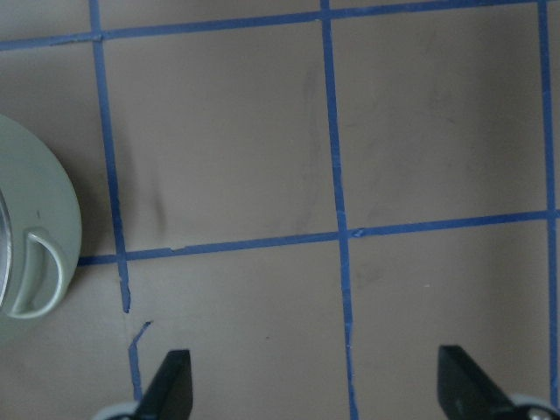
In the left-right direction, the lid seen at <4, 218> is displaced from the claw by 219 mm to the left.
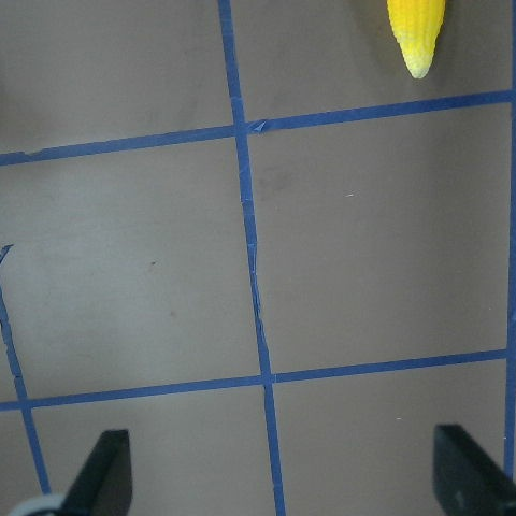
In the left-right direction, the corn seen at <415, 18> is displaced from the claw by 118 mm to the right.
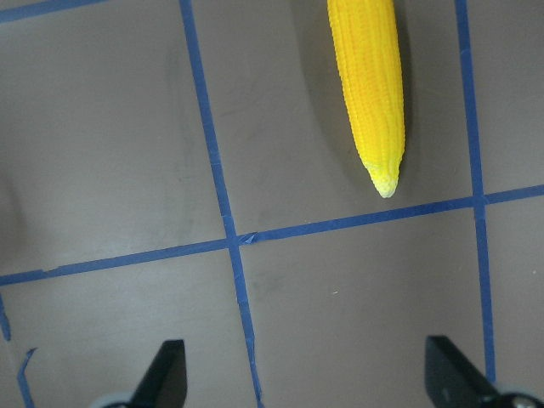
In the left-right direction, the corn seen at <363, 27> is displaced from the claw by 56 mm to the right.
